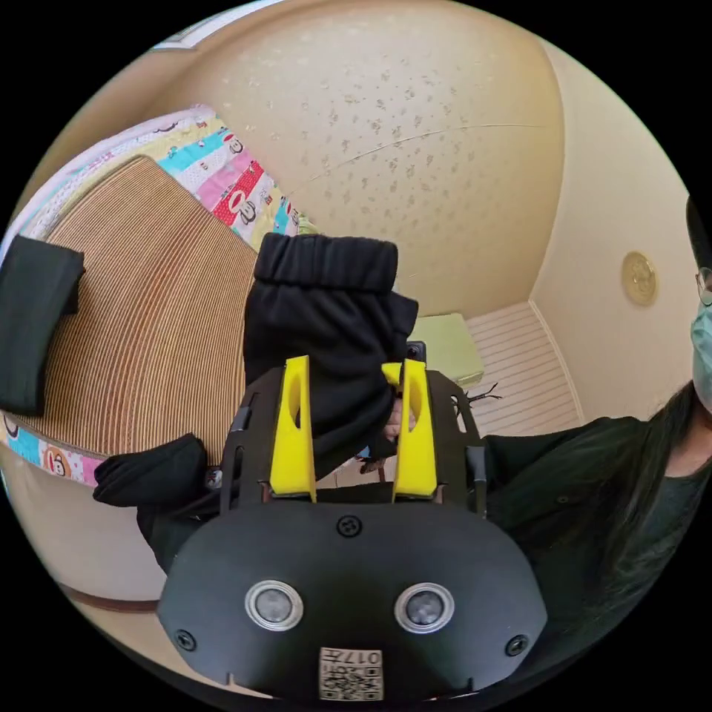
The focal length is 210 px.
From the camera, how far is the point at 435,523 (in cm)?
4.5

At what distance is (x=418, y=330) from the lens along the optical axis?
6.195 ft

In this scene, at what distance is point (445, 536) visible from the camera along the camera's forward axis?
0.042m

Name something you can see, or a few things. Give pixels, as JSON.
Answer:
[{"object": "colourful quilt", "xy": [230, 178]}, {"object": "folded black garment", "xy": [33, 319]}, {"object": "striped bamboo mat", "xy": [155, 297]}, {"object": "black pants", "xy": [326, 319]}]

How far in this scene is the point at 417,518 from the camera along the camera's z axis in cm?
4.7

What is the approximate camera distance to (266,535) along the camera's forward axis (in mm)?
42

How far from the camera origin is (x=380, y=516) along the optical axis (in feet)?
0.157

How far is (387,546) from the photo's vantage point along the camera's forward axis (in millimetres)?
41

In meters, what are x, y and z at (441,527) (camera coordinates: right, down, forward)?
(0.023, 0.045, 0.044)

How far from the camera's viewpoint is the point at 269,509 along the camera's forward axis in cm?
4.8

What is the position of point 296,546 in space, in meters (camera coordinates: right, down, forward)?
(-0.016, 0.047, 0.040)
